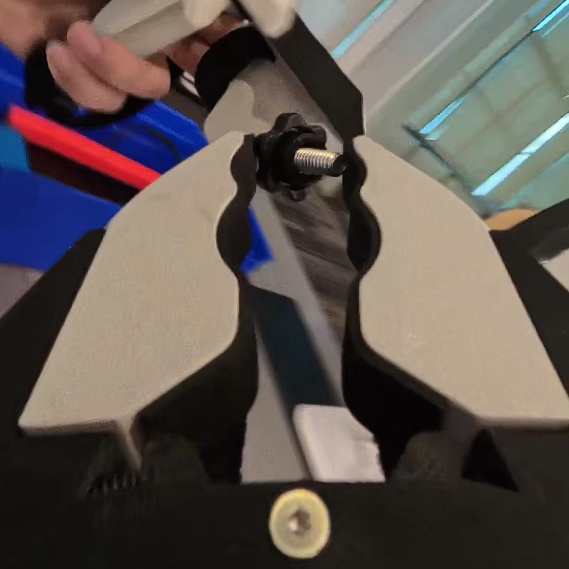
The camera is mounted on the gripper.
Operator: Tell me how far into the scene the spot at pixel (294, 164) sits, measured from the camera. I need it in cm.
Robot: 12.3
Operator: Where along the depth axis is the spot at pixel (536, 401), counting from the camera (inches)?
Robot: 2.7
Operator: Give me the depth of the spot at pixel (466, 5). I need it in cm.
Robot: 303.0
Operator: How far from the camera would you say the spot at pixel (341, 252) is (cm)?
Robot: 334.1
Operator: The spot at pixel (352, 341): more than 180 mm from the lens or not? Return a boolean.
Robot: false
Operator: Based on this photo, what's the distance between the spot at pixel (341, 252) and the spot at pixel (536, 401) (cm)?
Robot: 330.0
